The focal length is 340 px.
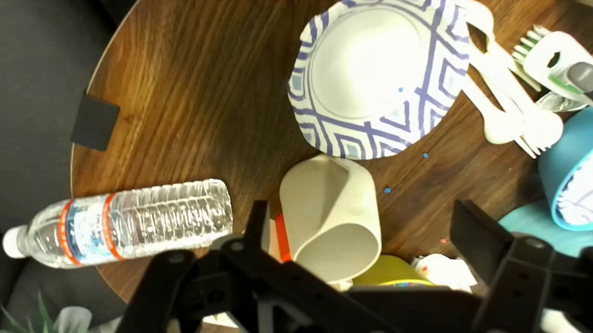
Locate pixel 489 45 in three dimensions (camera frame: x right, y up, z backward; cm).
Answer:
(16.8, 10.9, -29.8)

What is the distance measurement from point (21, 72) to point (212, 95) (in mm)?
903

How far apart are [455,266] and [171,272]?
51.8 centimetres

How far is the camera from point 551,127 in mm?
371

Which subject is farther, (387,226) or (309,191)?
(387,226)

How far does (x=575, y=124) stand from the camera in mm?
370

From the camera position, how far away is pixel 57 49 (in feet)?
2.885

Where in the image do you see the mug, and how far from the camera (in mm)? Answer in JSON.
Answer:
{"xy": [319, 207], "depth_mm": 283}

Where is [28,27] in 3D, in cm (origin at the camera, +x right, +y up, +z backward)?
(-66.1, 34.6, -83.2)

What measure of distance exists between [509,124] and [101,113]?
39.6 cm

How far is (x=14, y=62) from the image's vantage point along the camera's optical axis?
871 millimetres

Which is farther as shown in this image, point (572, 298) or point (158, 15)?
point (158, 15)

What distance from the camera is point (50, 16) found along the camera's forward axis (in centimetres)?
83.9

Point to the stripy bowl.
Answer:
[370, 70]

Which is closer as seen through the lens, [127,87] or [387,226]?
[127,87]

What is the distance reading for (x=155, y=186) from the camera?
344 millimetres

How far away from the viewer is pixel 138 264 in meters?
0.413

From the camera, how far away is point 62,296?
1038 millimetres

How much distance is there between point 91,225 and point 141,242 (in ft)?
0.148
